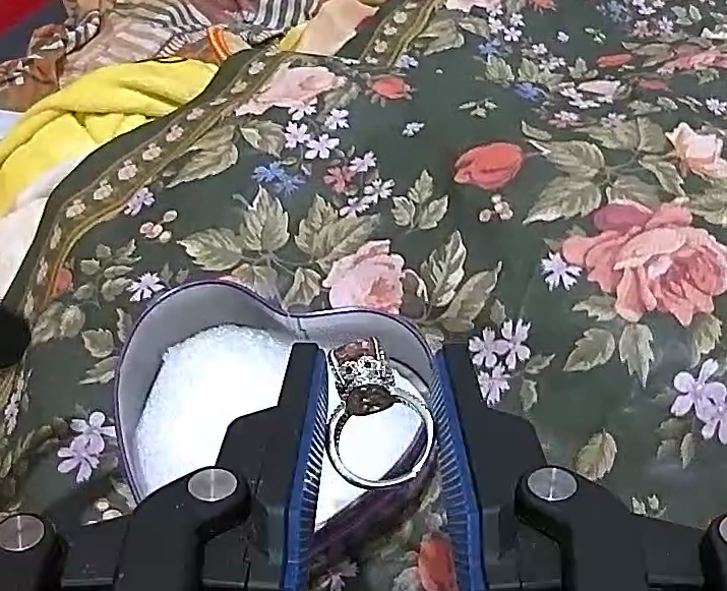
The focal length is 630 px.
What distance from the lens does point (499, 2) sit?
1.525ft

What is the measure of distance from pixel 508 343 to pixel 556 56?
0.326 meters

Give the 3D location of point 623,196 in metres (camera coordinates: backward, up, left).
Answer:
(-0.227, 0.036, -0.101)

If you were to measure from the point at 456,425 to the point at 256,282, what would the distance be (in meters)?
0.162

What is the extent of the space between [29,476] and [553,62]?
43.2cm

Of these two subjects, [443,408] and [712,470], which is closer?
[443,408]

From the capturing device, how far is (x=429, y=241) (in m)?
0.243

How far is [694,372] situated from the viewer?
17.9cm

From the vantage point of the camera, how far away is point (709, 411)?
17.4 cm

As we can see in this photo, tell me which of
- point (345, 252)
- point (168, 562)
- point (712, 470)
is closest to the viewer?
point (168, 562)

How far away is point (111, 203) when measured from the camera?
0.295m

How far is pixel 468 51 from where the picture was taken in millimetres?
444

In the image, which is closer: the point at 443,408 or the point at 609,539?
the point at 609,539

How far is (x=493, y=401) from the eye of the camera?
206 millimetres

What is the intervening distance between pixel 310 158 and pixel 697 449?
0.686 feet

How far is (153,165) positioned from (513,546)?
0.290 meters

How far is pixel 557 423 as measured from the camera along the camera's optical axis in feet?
0.635

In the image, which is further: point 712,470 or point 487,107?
point 487,107

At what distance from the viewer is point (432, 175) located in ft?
0.858

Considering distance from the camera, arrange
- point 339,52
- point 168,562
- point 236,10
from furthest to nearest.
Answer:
point 236,10 > point 339,52 > point 168,562

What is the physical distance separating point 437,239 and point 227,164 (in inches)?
4.50

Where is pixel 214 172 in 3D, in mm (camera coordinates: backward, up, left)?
(-288, 57, 71)

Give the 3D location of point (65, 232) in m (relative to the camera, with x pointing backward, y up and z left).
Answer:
(-0.281, 0.027, 0.145)
